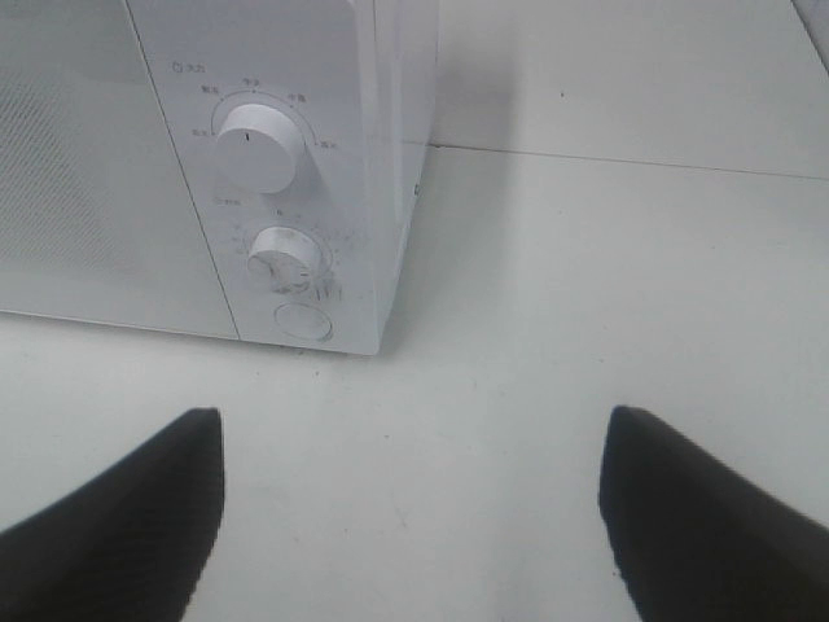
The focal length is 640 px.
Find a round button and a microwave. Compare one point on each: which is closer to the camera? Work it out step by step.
Round button: at (261, 145), depth ≈ 28.2 cm
Microwave: at (211, 158), depth ≈ 31.1 cm
Comparison: 28.2 < 31.1
Closer to the camera: round button
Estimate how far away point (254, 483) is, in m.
0.384
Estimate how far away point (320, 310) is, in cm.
39.3
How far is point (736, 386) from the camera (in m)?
0.429
